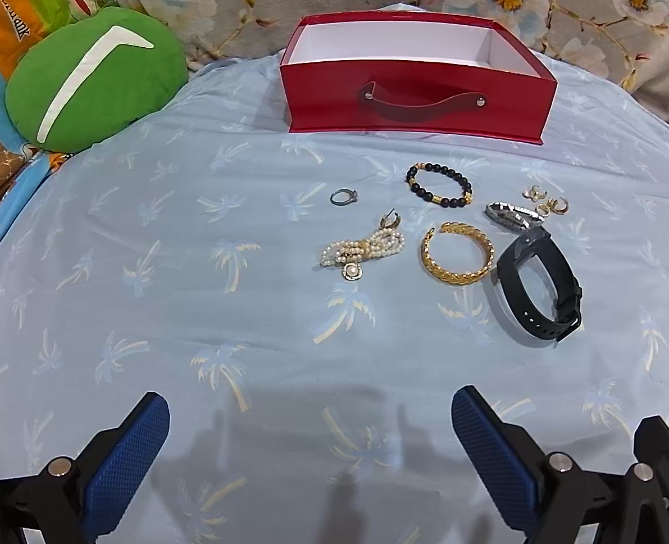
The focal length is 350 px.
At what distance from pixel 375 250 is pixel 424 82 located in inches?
8.61

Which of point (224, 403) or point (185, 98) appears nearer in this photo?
point (224, 403)

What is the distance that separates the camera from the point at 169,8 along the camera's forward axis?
1.556ft

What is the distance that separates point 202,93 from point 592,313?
1.992ft

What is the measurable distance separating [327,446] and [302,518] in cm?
4.5

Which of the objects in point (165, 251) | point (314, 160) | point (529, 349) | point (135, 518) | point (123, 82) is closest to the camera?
point (135, 518)

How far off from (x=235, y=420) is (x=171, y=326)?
0.090 meters

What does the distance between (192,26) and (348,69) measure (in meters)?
0.439

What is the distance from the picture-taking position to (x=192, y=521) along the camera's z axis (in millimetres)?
147

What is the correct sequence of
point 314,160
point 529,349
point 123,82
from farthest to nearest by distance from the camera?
point 123,82 > point 314,160 > point 529,349

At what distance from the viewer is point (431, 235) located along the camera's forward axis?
0.884 feet

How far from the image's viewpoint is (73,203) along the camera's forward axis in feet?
1.162

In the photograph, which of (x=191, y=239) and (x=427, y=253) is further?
(x=191, y=239)

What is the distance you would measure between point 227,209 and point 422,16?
1.515 feet

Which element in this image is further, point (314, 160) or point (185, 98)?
point (185, 98)

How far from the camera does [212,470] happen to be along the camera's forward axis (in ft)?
0.550

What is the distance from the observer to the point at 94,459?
6.1 cm

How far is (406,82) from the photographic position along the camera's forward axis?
0.334m

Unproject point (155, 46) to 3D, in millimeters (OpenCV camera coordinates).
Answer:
(-329, -439, 492)

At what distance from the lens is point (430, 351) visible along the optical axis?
0.689 ft

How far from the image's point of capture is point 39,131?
39.1 centimetres

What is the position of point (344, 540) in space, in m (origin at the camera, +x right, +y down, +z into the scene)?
(0.008, 0.140, 0.142)

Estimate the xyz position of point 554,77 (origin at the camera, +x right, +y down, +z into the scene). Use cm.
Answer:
(26.4, -23.2, 30.0)
